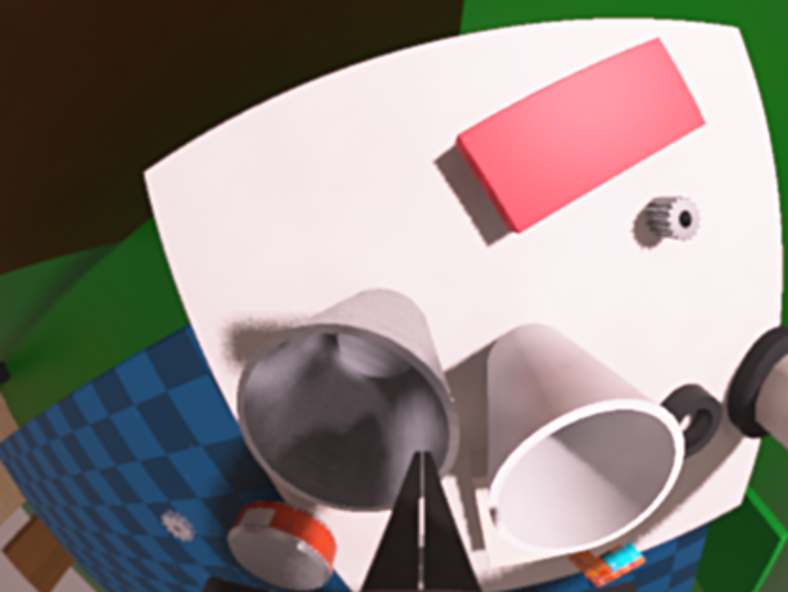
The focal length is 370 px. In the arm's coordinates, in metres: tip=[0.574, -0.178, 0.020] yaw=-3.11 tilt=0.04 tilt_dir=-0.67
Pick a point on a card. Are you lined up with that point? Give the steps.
Card: at (607, 558)
Spot straight below the gripper: (428, 365)
Error right in the image ≈ 0.165 m
Error up in the image ≈ -0.213 m
Image right, in the arm's axes = (cos(yaw), sin(yaw)) = (cos(-3.11), sin(-3.11)) = (-1.000, -0.032)
Image up, in the arm's axes = (-sin(yaw), cos(yaw)) = (0.032, -1.000)
Move = error right × image right + error up × image up = 0.165 × (-1.000, -0.032) + (-0.213) × (0.032, -1.000) = (-0.172, 0.208) m
New position = tip + move = (0.574, -0.178) + (-0.172, 0.208) = (0.402, 0.030) m
Distance to move = √((-0.172)² + 0.208²) = 0.270 m
Lined up (within 0.02 m)? 0.270 ≥ 0.02, so no
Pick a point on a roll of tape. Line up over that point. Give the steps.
Roll of tape: at (702, 420)
Spot straight below the gripper: (428, 365)
Error right in the image ≈ 0.191 m
Error up in the image ≈ -0.055 m
Image right, in the arm's axes = (cos(yaw), sin(yaw)) = (cos(-3.11), sin(-3.11)) = (-1.000, -0.032)
Image up, in the arm's axes = (-sin(yaw), cos(yaw)) = (0.032, -1.000)
Move = error right × image right + error up × image up = 0.191 × (-1.000, -0.032) + (-0.055) × (0.032, -1.000) = (-0.193, 0.049) m
New position = tip + move = (0.574, -0.178) + (-0.193, 0.049) = (0.381, -0.129) m
Distance to move = √((-0.193)² + 0.049²) = 0.199 m
Already lined up (within 0.02 m)? 0.199 ≥ 0.02, so no
